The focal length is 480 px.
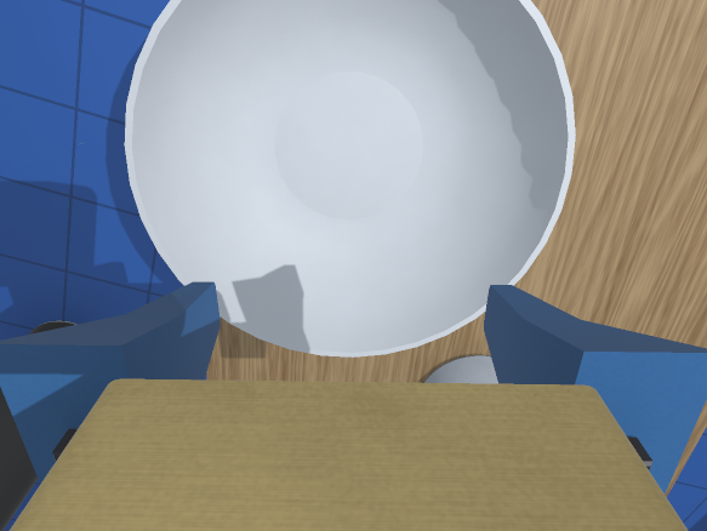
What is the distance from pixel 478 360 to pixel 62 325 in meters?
0.258

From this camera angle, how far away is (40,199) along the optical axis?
26.5 cm

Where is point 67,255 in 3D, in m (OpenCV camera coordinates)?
(-0.168, -0.006, 0.281)

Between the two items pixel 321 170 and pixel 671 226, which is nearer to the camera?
pixel 321 170

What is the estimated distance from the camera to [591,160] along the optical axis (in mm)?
260

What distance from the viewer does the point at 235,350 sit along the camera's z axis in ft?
1.025

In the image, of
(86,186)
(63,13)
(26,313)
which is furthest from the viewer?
(26,313)

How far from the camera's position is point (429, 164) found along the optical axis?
0.254 m

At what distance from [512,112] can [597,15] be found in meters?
0.065

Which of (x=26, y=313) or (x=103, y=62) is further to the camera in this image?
(x=26, y=313)

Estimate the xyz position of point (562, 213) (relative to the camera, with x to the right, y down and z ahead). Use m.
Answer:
(0.117, -0.029, 0.273)

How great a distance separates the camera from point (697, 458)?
0.365 meters

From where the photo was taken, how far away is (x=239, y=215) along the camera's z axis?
253 millimetres

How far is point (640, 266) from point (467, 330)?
0.108m

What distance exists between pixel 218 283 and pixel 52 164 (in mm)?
114

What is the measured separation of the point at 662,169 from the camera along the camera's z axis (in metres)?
0.262

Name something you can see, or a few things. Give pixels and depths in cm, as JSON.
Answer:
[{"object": "bowl", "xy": [349, 149], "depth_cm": 25.1}]

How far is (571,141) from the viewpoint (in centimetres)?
20.0
